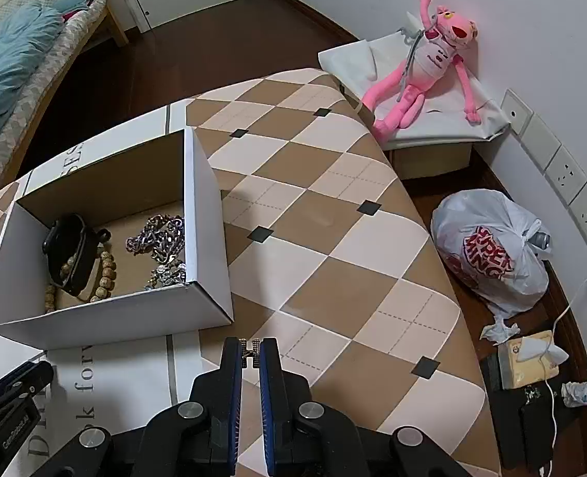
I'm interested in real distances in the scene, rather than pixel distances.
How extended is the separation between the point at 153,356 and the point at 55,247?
0.439 feet

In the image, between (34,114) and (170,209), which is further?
(34,114)

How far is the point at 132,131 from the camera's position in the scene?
327 mm

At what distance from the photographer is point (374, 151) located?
0.863ft

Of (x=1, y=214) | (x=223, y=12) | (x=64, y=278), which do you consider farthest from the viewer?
(x=223, y=12)

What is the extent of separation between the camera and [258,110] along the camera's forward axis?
310mm

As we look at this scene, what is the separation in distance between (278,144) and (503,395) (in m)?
0.63

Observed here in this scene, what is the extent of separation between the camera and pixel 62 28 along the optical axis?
82.0 cm

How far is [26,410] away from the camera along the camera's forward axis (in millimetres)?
116

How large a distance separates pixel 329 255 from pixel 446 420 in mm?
133

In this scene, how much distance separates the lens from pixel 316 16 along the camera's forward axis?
133.0 cm

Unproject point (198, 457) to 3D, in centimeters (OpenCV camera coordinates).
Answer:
(-1.9, 4.8, 5.6)

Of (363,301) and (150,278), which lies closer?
(363,301)

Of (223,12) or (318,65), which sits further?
(223,12)

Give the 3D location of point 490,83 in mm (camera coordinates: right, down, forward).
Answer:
(459, -358, 566)

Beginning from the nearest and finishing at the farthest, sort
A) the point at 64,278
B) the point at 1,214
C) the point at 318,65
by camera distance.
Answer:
the point at 64,278, the point at 1,214, the point at 318,65

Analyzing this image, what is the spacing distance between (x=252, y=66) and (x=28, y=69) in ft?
2.85

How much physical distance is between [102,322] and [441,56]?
0.78m

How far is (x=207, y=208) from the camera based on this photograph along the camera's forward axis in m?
0.19

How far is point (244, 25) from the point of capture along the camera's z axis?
1.48 metres

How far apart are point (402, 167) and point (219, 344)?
1.988 ft

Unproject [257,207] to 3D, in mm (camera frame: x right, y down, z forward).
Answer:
(-27, -24, 245)

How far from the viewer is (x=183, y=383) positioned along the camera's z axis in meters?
0.18
